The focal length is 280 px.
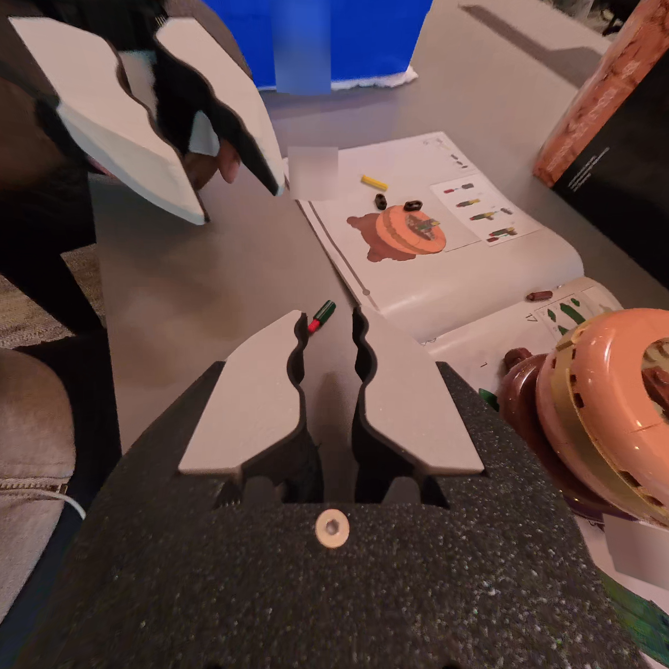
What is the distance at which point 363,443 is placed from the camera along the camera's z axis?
0.236ft

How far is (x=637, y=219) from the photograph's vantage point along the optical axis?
21.6cm

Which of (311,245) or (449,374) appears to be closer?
(449,374)

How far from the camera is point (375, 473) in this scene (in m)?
0.07

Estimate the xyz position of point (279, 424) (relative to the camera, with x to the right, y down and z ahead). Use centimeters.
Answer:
(-1.4, 2.3, 7.2)

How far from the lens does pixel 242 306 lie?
0.582 feet

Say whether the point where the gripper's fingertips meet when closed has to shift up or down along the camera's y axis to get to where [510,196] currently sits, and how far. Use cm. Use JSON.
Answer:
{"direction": "up", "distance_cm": 11.3}

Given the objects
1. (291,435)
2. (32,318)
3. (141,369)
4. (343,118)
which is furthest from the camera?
(32,318)

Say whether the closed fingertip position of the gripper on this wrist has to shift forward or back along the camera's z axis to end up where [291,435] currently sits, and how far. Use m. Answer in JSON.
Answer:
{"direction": "back", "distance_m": 0.074}

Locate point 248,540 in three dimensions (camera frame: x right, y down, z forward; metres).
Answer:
(-0.015, 0.035, 0.048)

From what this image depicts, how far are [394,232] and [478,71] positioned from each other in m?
0.33

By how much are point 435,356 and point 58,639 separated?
0.556 ft

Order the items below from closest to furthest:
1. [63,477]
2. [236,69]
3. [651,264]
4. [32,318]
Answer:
1. [236,69]
2. [63,477]
3. [651,264]
4. [32,318]

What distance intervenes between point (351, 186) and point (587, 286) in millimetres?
197

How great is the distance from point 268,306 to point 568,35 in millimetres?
677

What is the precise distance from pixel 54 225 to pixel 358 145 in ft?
0.92

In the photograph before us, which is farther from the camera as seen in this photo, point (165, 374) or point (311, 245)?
point (311, 245)

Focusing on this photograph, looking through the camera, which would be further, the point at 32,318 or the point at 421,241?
the point at 32,318

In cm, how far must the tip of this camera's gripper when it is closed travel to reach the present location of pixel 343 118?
25.1

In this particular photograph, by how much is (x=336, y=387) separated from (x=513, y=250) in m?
0.17

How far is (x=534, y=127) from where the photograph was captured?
310 mm

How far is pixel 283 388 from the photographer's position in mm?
83

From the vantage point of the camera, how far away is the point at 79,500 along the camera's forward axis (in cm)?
18.8

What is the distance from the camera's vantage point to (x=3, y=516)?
150mm

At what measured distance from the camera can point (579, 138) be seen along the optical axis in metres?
0.23

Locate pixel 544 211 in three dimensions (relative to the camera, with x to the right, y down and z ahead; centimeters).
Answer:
(18.3, -10.7, 24.5)

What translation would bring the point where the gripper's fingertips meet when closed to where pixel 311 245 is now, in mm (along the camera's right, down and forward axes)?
(-15, -55, 62)
